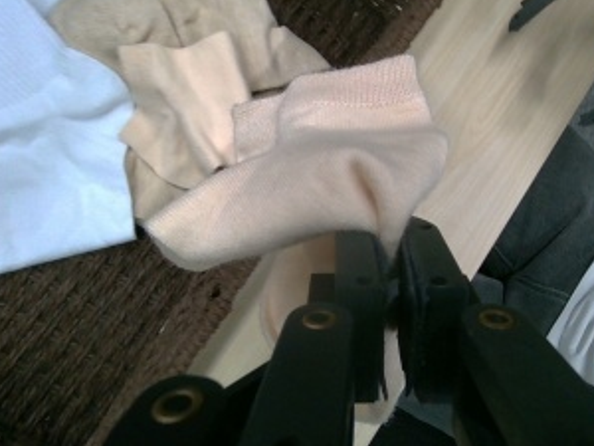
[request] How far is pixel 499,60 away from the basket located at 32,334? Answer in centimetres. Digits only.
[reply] 40.6
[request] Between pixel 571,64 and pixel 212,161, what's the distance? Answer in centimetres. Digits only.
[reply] 33.7
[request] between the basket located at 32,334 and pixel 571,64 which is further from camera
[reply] pixel 571,64
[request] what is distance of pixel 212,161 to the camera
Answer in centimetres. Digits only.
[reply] 25.9
